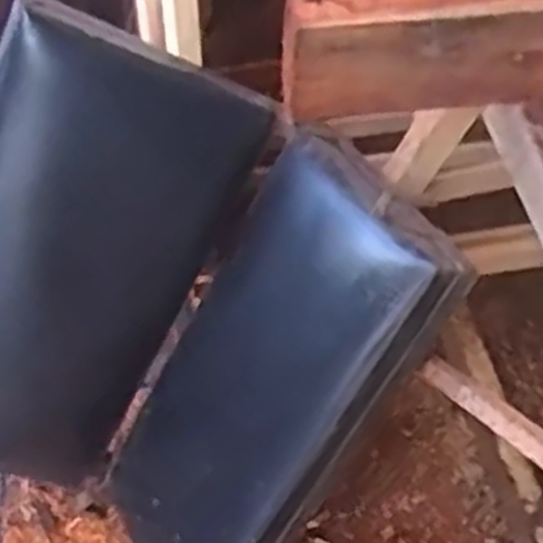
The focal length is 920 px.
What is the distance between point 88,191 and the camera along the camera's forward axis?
3.968 feet

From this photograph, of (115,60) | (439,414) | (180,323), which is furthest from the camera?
(439,414)

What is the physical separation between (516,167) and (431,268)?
0.498 feet

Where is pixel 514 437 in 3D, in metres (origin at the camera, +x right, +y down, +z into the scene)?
(0.264, 0.181, 0.991)

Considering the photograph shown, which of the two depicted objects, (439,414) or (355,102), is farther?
(439,414)

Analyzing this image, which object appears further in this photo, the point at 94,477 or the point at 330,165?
the point at 94,477

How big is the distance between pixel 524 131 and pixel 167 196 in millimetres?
462

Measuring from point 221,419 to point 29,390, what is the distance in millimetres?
289

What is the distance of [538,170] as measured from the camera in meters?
1.014

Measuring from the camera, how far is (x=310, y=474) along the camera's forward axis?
116.9 cm

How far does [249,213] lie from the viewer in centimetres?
132.1

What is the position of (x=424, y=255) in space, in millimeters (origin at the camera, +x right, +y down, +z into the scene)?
(178, -18, 1072)

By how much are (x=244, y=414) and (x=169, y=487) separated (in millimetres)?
189

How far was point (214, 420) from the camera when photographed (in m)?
1.294

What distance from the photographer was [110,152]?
3.899ft

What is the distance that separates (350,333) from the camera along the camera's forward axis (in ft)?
3.665

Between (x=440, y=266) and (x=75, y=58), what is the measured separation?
1.630 feet

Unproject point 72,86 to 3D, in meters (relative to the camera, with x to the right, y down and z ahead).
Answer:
(-0.241, -0.223, 1.131)

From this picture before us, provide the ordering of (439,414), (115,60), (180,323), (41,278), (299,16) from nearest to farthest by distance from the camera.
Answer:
(299,16), (115,60), (41,278), (180,323), (439,414)

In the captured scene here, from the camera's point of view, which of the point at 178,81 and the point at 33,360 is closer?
the point at 178,81

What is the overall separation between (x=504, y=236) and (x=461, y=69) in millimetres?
536

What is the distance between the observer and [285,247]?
4.133ft

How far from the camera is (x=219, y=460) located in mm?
1279
